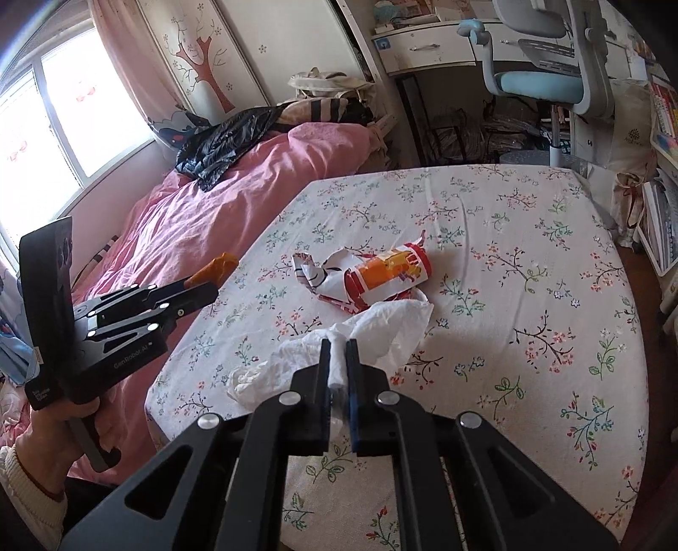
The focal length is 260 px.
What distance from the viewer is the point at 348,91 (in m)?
0.846

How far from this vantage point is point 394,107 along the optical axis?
38.95 inches

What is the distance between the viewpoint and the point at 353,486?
0.417ft

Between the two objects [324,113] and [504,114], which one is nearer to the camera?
[324,113]

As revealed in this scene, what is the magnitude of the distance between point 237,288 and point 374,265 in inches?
7.86

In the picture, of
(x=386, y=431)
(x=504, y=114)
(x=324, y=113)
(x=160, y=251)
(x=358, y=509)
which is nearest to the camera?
(x=386, y=431)

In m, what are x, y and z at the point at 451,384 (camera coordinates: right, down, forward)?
(0.078, 0.075, 0.157)

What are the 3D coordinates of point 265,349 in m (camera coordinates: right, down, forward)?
(-0.072, 0.073, 0.244)

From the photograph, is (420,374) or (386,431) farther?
(420,374)

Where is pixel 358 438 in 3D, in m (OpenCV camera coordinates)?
(0.006, 0.045, 0.062)

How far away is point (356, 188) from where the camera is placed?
1.387 ft

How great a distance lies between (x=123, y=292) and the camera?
17.1cm

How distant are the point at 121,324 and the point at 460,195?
0.382 metres

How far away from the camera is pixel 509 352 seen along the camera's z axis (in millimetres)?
154

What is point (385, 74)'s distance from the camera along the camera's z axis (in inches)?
35.48

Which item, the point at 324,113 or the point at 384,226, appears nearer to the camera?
the point at 384,226

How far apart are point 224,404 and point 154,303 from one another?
11.3 cm

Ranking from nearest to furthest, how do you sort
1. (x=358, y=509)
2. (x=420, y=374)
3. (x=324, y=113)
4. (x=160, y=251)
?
(x=358, y=509) → (x=420, y=374) → (x=160, y=251) → (x=324, y=113)

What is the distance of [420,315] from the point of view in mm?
140

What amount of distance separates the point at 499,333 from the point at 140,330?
24.7 cm

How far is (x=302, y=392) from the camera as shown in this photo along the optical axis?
0.081 meters

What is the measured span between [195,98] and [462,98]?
1.697 m

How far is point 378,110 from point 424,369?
3.676 ft
